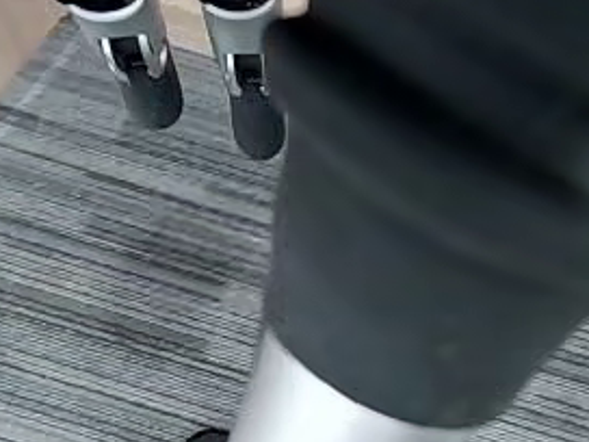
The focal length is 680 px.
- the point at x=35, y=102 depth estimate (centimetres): 66.2
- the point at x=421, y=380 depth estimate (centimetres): 6.8
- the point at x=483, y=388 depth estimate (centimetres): 6.8
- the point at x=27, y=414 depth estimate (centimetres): 57.2
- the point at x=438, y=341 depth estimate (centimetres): 6.4
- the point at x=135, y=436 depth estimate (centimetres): 56.7
